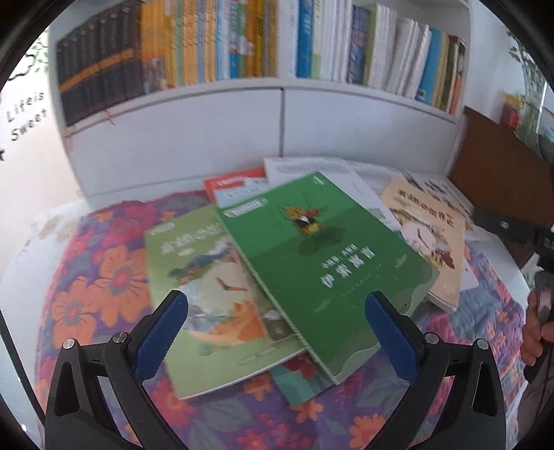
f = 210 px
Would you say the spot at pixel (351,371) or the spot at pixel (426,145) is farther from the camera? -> I'd go with the spot at pixel (426,145).
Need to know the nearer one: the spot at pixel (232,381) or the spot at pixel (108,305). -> The nearer one is the spot at pixel (232,381).
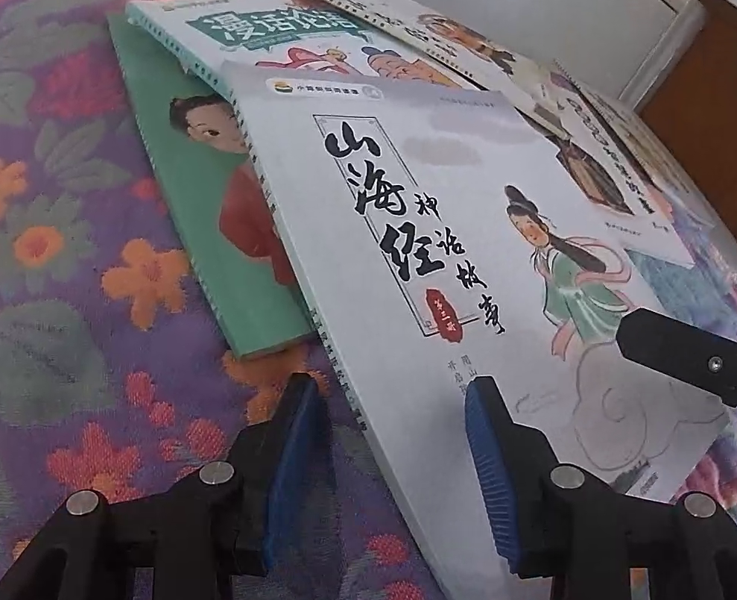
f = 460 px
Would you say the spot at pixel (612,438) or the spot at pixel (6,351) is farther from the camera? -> I'd go with the spot at pixel (612,438).
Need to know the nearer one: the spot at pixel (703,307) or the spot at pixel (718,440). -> The nearer one is the spot at pixel (718,440).
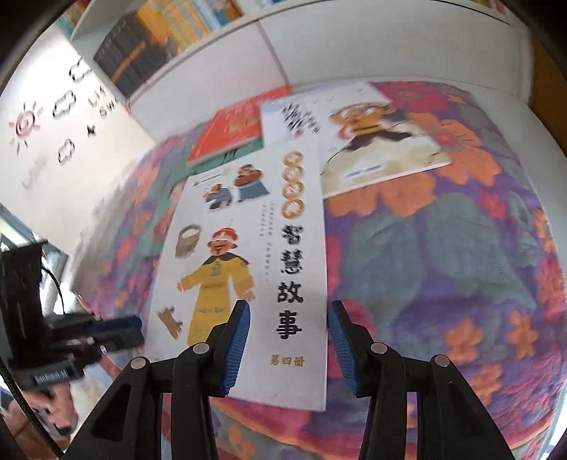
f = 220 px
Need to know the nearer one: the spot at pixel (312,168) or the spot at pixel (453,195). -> The nearer one is the spot at pixel (453,195).
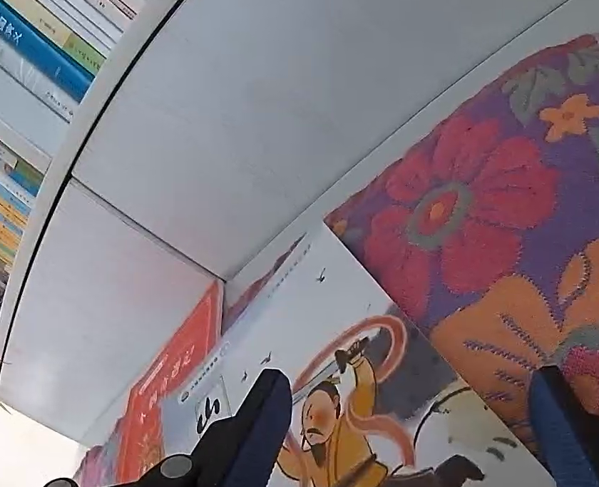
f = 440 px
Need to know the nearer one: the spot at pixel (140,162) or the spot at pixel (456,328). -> The nearer one is the spot at pixel (456,328).
